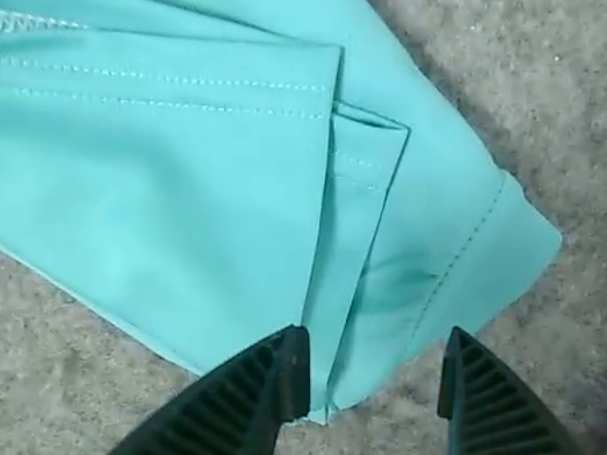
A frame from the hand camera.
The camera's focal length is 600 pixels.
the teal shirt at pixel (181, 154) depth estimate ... 177 mm
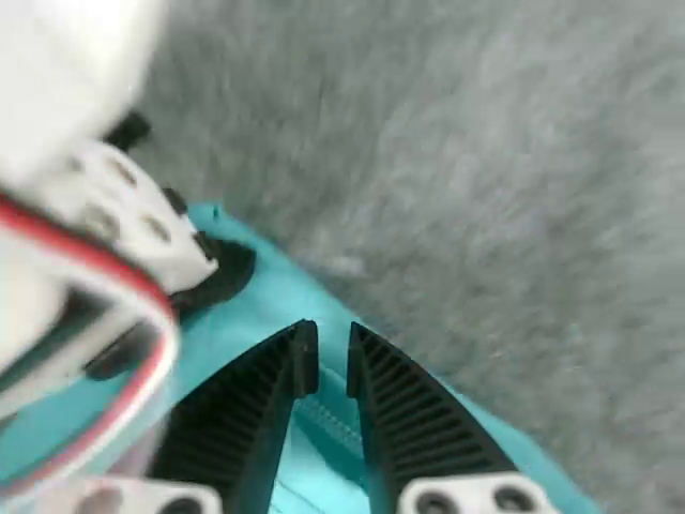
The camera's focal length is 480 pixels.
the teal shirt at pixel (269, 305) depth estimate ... 150 mm
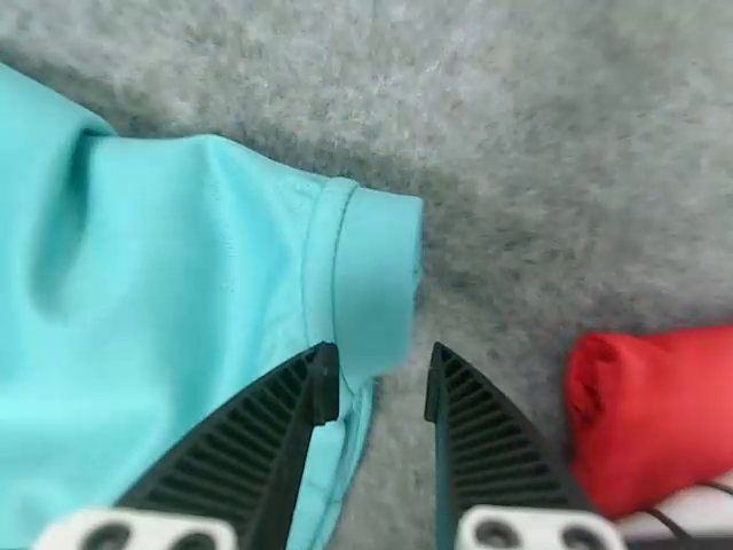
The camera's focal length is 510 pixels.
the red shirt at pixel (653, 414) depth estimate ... 156 mm
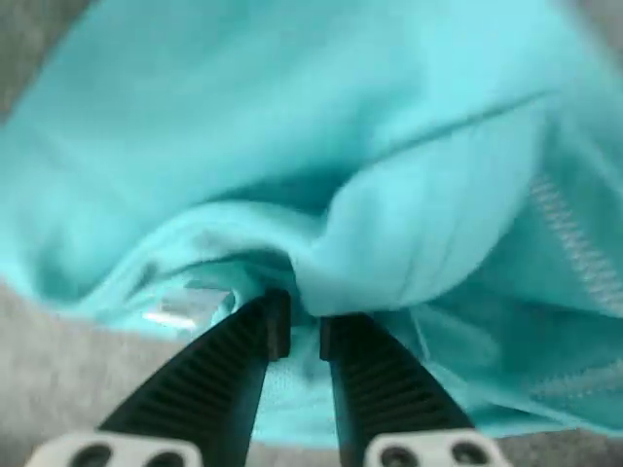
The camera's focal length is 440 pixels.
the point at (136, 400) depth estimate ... 84 mm
